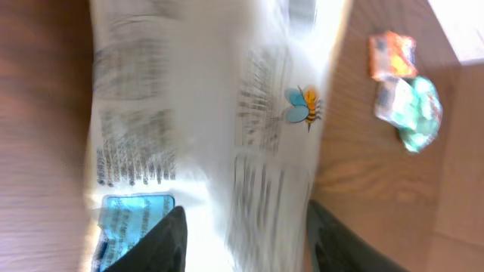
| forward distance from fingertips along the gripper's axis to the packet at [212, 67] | 10.5 centimeters |
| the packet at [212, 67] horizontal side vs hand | Left |
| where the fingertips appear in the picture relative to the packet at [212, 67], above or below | Below |
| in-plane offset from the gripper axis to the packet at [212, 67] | Left 2.0 centimeters; up 4.3 centimeters |
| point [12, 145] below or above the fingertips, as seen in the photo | Above |
